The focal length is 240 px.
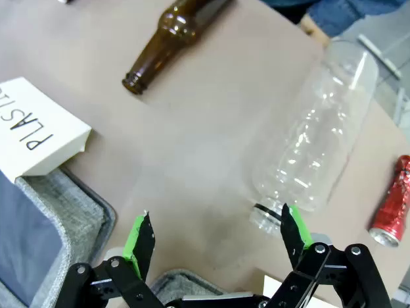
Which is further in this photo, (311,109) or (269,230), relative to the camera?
(311,109)

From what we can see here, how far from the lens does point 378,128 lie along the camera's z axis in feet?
0.951

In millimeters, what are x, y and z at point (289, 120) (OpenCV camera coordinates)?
(101, -41, 272)

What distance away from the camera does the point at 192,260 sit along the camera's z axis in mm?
240

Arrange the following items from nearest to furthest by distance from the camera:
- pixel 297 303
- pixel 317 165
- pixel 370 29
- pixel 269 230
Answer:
pixel 297 303 < pixel 269 230 < pixel 317 165 < pixel 370 29

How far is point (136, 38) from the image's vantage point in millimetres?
264

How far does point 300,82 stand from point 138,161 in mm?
219

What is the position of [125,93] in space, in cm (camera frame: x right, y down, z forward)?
(-9.0, -6.9, 25.4)

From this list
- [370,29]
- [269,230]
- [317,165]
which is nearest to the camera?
[269,230]

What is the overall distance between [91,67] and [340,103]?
325mm

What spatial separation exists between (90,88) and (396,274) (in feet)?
1.739

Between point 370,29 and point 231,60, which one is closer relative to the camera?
point 231,60

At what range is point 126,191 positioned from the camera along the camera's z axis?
24.2cm

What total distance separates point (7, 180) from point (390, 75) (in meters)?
1.970

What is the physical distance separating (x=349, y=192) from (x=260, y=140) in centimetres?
14.1

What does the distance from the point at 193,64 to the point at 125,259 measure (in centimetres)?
23.0

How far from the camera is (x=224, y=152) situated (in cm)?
25.8

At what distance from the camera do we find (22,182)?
0.137 meters

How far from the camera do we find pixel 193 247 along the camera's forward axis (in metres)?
0.242

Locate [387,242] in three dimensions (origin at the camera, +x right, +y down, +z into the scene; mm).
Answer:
(261, 126, 253)

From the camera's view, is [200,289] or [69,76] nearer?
[200,289]

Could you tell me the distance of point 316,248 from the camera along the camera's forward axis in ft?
0.310

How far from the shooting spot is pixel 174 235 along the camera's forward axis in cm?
24.2
